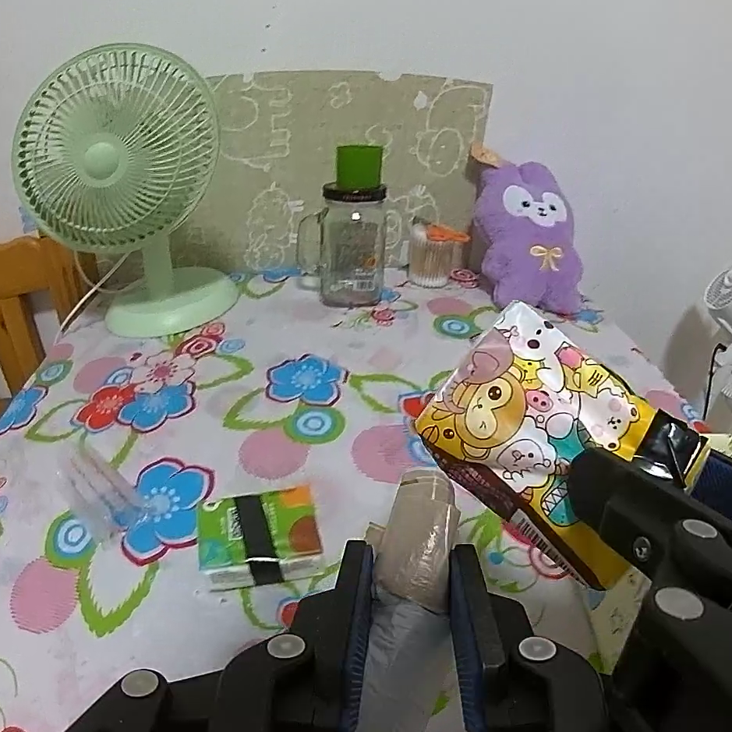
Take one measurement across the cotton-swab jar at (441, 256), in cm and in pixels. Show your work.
True size ≈ 6.8 cm
Edges: (409, 250), (460, 261)
Size in pixels = √((460 - 409)² + (261 - 250)²) = 52 px
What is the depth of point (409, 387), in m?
0.42
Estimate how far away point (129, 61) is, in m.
0.27
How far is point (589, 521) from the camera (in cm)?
11.2
